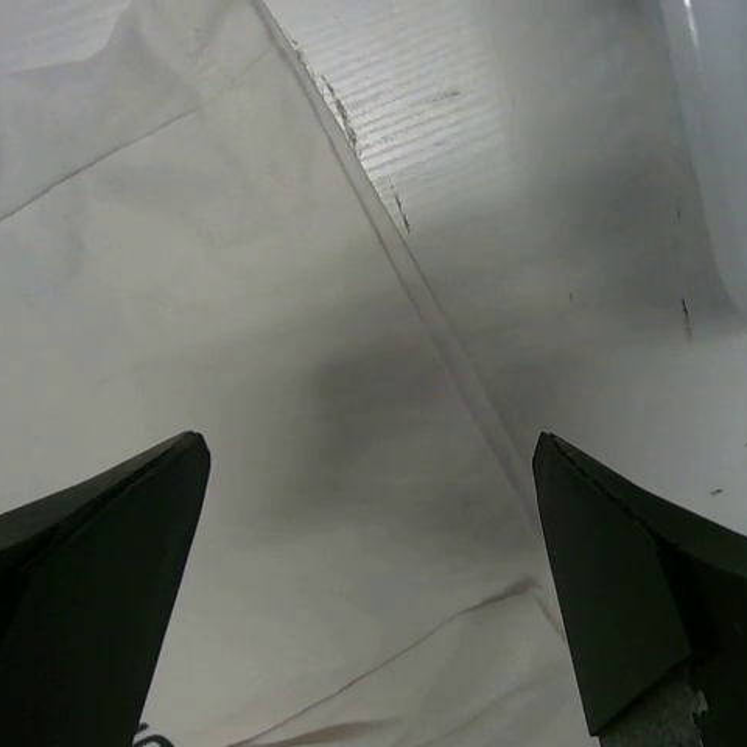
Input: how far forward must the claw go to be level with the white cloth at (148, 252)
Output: Close to 7.8 cm.
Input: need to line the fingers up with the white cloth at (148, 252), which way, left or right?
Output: Easy: left.
